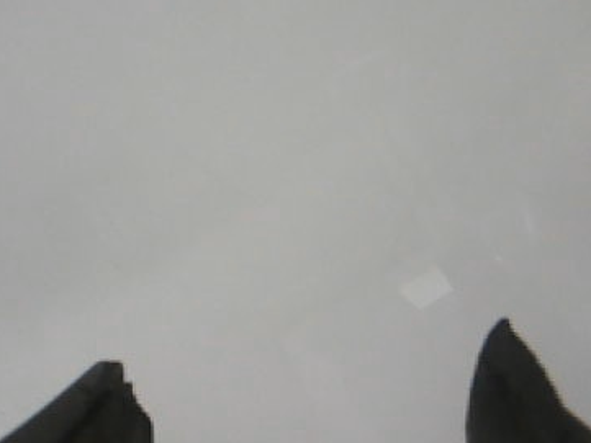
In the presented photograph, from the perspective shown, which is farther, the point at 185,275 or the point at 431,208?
the point at 431,208

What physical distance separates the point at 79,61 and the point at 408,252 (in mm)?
146

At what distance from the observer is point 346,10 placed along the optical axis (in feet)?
0.92

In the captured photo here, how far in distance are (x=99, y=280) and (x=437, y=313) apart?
142mm

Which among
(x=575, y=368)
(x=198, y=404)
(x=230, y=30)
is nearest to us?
(x=230, y=30)

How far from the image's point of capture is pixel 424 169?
31.2cm

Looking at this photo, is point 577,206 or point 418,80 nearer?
point 418,80

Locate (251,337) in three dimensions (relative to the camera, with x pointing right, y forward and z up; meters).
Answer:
(-0.017, 0.313, -0.046)

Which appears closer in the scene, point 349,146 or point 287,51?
point 287,51

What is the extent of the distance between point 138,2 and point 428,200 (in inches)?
5.26

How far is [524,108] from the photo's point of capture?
0.32 meters

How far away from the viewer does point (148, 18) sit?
25.9 centimetres

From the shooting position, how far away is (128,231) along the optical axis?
0.28 m

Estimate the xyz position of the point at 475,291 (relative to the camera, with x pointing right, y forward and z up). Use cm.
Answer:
(7.7, 34.1, -3.0)

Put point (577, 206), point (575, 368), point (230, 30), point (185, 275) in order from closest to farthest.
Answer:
point (230, 30), point (185, 275), point (577, 206), point (575, 368)

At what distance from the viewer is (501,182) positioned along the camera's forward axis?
1.068 feet

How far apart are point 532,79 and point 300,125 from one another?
0.10 m

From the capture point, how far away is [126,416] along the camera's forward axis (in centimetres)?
11.2

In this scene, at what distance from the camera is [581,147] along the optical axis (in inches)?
13.07

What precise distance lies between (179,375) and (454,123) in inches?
5.65

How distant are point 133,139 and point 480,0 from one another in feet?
0.44

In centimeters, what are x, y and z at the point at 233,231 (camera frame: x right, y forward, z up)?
(-2.3, 29.5, -0.4)

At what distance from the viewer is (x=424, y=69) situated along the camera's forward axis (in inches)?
11.68
